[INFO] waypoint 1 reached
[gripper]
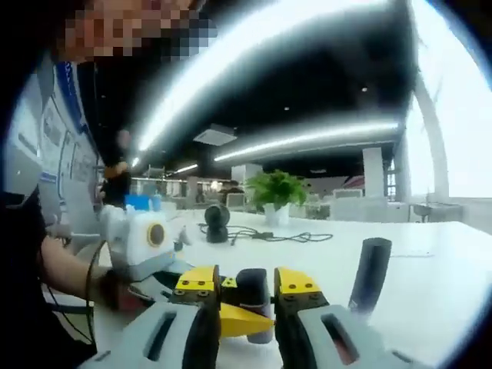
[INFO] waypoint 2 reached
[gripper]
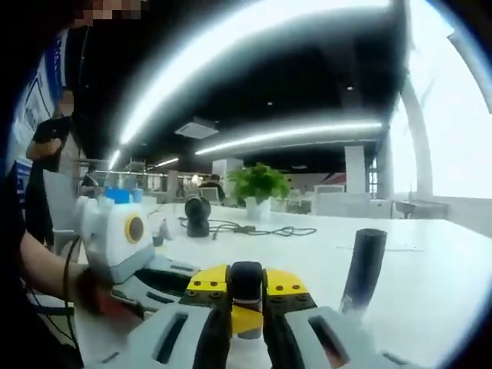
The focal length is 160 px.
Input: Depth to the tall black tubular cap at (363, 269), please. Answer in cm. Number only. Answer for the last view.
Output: 12
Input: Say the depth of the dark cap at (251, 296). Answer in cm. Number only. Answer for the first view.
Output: 11
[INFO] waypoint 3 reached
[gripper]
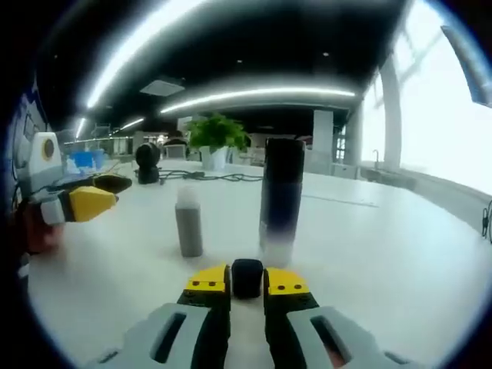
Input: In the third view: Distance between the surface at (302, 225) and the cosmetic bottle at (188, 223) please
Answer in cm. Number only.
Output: 18
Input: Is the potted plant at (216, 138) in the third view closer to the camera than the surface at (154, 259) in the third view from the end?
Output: No.
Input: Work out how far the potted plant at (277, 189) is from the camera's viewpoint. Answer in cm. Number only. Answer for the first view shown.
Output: 84
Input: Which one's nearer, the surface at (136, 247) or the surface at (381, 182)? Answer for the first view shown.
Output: surface at (136, 247)
